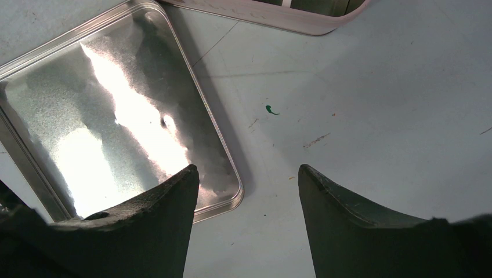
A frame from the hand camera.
> Sideways move to line up with the thin tray at x=108, y=124, please. Answer in cm. Reply in plain English.
About 12.3cm to the left.
> what's the forward distance to the thin tray at x=108, y=124 from the fingertips along the gripper's pointing direction
Answer in cm. Reply in plain English.
Something like 6.9cm.
